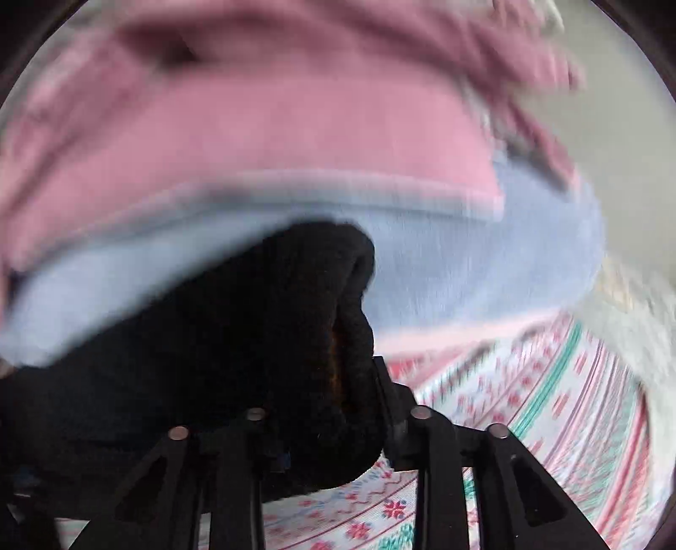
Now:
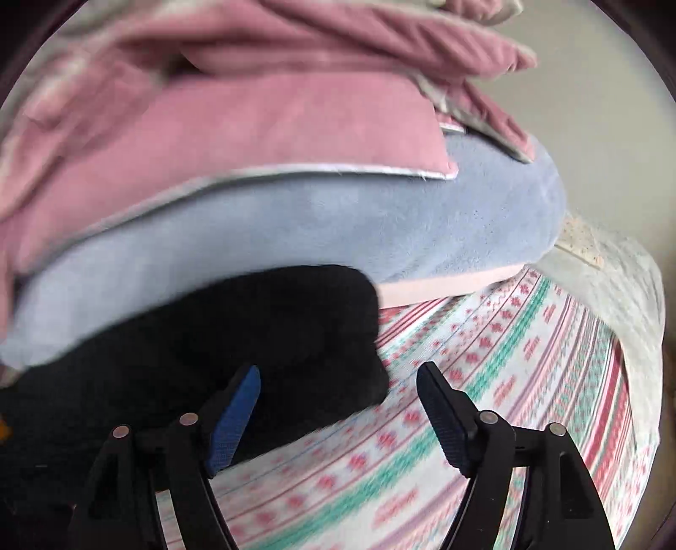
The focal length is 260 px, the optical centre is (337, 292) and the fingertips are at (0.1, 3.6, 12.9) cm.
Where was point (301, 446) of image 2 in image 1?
[295, 506]
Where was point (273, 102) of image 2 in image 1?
[287, 101]
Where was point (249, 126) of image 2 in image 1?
[254, 128]
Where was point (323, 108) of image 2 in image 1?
[347, 112]
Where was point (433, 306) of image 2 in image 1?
[461, 356]
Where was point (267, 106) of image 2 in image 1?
[278, 106]
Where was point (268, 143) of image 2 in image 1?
[276, 150]
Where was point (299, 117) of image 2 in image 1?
[318, 119]
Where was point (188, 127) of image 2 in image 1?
[183, 126]
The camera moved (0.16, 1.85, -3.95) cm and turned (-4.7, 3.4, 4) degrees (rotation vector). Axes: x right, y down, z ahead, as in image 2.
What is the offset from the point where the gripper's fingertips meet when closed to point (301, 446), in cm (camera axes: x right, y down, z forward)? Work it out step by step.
Match in image 1: (295, 506)
Lens distortion: too large to triangulate
Depth by eye: about 18.6 cm
Right of the camera: about -3.0 cm
Down from the camera: about 12.7 cm
From the fingertips = (right, down, depth) - fingertips = (-3.0, 12.7, 18.6) - (0.1, 3.6, 12.9) = (-3.1, 9.1, 5.7) cm
Between the fingers? no
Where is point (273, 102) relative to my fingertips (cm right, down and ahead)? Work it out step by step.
Match in image 1: (287, 101)
Lens distortion: too large to triangulate
Depth by eye: about 15.3 cm
Right of the camera: about -4.8 cm
Down from the camera: about -14.3 cm
From the fingertips = (right, down, depth) - fingertips = (-4.8, -14.3, 15.3) - (0.1, 3.6, 12.9) = (-4.9, -17.9, 2.4) cm
Between the fingers? no
